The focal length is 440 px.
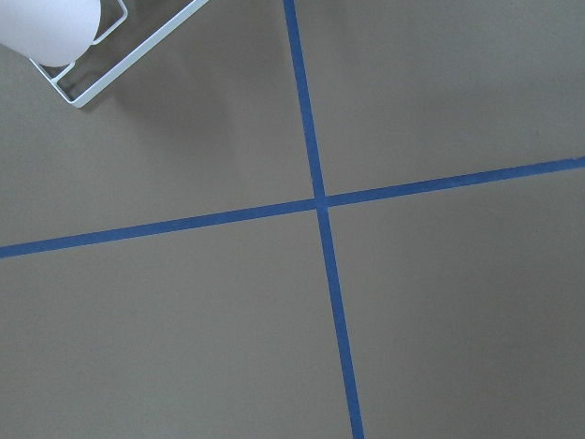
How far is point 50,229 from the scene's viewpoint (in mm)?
385

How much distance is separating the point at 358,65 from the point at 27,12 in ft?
0.831

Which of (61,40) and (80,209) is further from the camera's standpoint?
(80,209)

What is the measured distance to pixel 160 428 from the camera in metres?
0.378

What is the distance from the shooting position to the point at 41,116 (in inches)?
15.29

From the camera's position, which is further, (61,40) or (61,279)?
(61,279)

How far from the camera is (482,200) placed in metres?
0.384

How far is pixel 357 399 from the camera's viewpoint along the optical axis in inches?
14.88

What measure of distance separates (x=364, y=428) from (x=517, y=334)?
15.6cm

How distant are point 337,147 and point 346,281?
0.119 metres

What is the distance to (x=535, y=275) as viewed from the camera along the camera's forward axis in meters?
0.381

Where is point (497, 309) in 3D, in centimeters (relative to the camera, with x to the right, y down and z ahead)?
(17.9, 7.9, 38.0)

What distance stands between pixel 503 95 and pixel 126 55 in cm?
33.7

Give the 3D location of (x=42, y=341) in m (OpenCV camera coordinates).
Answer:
(-0.219, 0.107, 0.381)

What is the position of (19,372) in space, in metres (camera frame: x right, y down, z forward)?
(-0.239, 0.134, 0.381)

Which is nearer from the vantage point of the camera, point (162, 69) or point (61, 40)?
point (61, 40)

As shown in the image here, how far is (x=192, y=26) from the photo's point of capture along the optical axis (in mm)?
391

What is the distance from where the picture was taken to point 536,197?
1.258 ft

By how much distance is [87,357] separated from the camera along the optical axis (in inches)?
14.99

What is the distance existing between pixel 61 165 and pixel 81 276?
0.100m

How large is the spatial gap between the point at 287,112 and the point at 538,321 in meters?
0.287
